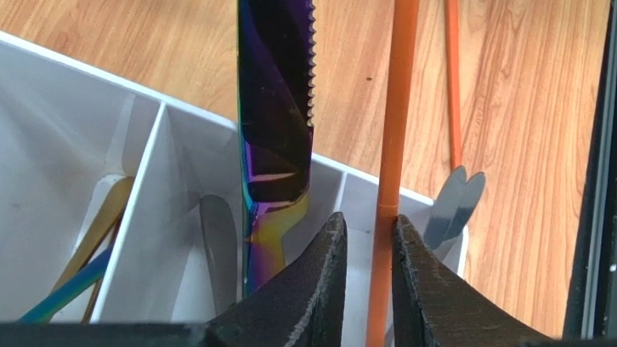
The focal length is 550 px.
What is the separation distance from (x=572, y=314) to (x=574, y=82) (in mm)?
122

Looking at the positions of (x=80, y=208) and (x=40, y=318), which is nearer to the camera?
(x=40, y=318)

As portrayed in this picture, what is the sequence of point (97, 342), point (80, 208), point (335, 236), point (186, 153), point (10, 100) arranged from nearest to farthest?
point (97, 342) < point (335, 236) < point (10, 100) < point (186, 153) < point (80, 208)

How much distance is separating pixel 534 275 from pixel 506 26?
133 millimetres

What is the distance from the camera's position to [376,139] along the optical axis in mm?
266

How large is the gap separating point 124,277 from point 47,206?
3.06 inches

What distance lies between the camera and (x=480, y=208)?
0.26m

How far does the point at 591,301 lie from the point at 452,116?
11.4 centimetres

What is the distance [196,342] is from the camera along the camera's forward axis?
0.04 metres

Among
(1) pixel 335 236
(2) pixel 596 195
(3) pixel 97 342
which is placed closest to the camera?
(3) pixel 97 342

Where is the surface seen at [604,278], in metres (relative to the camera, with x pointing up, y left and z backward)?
(-0.052, -0.147, -0.260)

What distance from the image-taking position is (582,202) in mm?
270

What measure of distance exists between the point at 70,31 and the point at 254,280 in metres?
0.18

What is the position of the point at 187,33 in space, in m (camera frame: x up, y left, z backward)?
(0.067, 0.057, -0.270)

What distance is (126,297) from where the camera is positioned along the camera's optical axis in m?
0.15

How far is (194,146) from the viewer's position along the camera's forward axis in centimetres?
16.7

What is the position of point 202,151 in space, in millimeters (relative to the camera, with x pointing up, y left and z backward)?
(7, 31, -172)

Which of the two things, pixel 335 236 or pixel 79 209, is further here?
pixel 79 209

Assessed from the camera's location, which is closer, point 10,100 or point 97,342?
point 97,342

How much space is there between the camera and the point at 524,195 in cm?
26.6

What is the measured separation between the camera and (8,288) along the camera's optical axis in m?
0.19

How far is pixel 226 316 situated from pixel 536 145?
23.1 cm

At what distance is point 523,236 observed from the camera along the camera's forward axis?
261 mm
